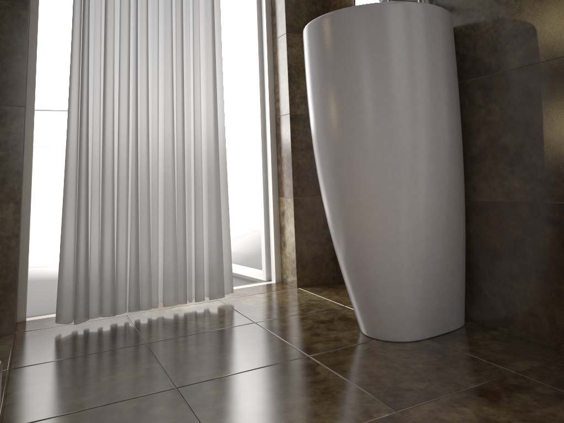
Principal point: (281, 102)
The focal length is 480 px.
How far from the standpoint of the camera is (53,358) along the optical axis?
1252 mm

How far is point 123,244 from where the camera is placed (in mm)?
1608

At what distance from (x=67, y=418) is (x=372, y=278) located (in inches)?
29.7

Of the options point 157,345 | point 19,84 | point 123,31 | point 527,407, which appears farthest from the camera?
point 123,31

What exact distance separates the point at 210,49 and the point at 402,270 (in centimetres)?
107

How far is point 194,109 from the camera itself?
1807 mm

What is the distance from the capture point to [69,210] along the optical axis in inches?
60.8

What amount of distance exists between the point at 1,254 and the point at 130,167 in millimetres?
467

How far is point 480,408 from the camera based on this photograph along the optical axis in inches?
35.4

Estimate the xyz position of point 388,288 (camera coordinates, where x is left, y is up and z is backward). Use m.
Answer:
(-0.28, -0.49, -1.25)

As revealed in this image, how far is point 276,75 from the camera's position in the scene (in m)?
2.16

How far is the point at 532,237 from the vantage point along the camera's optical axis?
1240mm

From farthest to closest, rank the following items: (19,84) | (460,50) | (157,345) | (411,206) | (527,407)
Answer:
(19,84) → (460,50) → (157,345) → (411,206) → (527,407)

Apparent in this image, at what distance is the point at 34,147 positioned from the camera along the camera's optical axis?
12.4 ft

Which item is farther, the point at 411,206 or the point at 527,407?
the point at 411,206

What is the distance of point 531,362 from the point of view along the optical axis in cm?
110

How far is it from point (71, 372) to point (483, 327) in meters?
1.10

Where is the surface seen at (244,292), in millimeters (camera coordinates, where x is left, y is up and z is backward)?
(149, -754, -1882)

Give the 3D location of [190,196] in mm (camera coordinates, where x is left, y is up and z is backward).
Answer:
(338, -347, -1753)

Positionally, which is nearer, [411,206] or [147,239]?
[411,206]

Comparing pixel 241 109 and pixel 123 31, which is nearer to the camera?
pixel 123 31

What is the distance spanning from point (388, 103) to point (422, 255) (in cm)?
41

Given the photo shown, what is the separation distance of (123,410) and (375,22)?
3.46 feet
